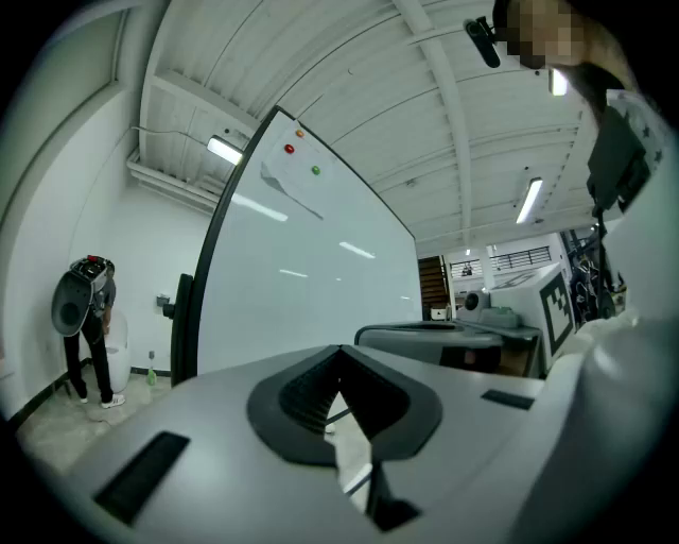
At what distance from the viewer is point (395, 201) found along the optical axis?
2188mm

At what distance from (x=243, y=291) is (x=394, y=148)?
1911mm

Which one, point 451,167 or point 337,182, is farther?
point 451,167

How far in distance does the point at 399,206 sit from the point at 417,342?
2554 mm

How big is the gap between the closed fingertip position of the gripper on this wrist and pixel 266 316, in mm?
220

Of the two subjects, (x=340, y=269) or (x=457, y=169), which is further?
(x=457, y=169)

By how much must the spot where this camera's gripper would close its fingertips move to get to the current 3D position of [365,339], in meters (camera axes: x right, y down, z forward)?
(0.013, 0.003, 0.015)

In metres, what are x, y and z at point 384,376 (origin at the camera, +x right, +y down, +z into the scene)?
(0.021, 0.050, 0.067)

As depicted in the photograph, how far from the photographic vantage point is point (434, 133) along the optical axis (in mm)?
1132

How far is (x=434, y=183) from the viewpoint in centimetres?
173.4

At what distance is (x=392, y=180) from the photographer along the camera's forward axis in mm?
1821

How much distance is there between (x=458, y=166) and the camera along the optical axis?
1357 millimetres

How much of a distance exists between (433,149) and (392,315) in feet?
5.83

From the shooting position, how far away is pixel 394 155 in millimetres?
1488

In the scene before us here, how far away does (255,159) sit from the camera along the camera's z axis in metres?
0.29

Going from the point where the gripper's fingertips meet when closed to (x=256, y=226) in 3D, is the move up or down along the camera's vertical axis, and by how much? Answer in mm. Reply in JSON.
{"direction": "up", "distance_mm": 139}

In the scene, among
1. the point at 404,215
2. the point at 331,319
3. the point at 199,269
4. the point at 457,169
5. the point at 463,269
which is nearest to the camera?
the point at 199,269

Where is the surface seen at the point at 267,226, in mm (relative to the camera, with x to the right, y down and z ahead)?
(-146, -90, 301)

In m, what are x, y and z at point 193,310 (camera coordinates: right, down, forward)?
(-0.210, 0.057, 0.179)

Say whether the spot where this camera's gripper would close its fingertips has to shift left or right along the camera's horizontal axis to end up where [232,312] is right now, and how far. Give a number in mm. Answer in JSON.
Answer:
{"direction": "left", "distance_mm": 183}

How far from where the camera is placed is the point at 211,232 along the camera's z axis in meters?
0.21

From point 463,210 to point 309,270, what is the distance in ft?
8.99

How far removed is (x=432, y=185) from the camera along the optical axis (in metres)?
1.77

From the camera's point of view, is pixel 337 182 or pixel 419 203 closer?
pixel 337 182

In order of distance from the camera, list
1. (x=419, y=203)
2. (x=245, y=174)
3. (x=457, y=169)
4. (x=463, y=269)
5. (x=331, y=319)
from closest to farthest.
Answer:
(x=245, y=174) → (x=331, y=319) → (x=457, y=169) → (x=419, y=203) → (x=463, y=269)

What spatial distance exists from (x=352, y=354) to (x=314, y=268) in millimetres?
303

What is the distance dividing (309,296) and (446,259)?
4.35 metres
